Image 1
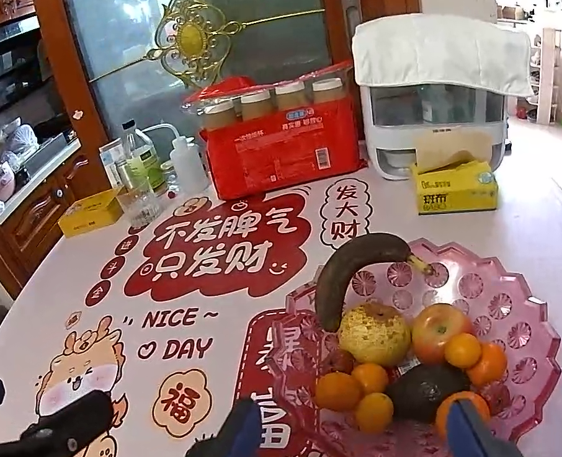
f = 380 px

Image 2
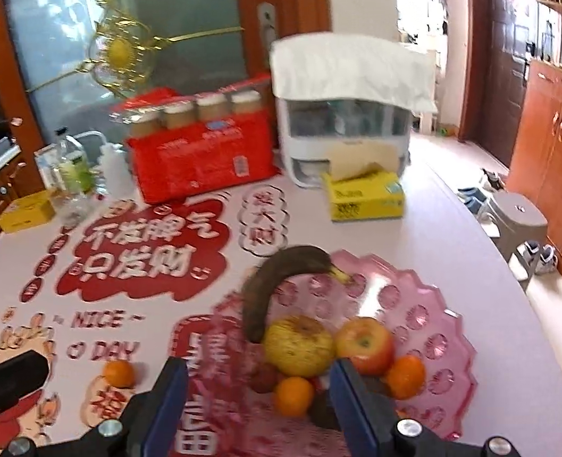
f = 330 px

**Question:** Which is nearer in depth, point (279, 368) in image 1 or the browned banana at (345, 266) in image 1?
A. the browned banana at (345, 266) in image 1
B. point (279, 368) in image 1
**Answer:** B

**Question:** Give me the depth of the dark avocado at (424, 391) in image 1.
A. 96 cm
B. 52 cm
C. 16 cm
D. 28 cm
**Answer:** D

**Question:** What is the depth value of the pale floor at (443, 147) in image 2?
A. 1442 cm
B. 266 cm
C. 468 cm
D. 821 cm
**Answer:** B

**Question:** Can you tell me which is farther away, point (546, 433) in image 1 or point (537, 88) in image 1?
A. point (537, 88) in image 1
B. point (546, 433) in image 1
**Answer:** A

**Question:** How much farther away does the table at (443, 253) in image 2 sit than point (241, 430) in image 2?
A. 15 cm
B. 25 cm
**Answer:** B

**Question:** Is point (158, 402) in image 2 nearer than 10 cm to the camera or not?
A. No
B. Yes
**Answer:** B

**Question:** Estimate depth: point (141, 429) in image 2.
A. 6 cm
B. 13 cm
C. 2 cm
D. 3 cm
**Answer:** A

